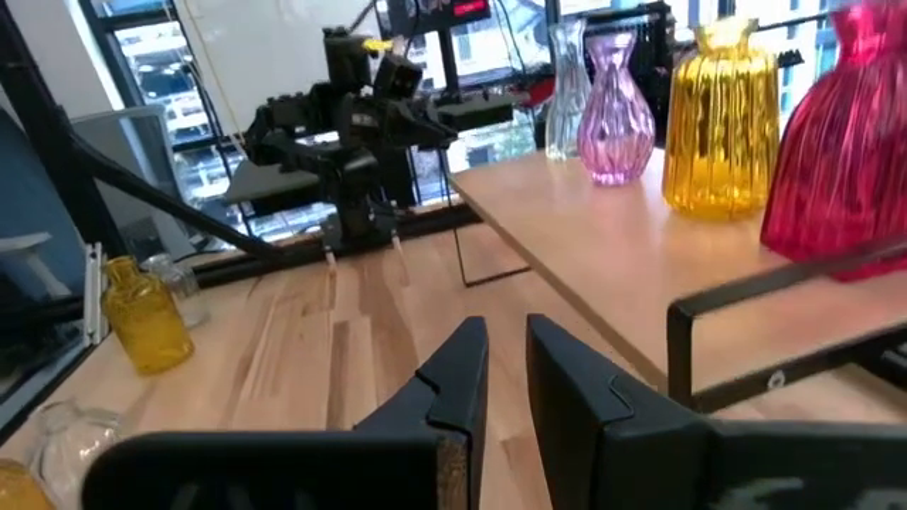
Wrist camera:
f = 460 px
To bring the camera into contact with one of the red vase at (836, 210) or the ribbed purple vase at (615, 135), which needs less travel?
the red vase
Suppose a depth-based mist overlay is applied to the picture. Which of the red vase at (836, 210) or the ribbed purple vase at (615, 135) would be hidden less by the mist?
the red vase
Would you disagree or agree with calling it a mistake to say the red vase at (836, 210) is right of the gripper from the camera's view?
disagree
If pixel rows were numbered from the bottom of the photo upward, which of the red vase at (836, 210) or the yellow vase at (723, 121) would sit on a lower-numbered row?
the red vase
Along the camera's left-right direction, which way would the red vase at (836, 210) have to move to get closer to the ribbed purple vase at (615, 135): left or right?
left
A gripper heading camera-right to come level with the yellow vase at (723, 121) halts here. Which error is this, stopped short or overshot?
stopped short
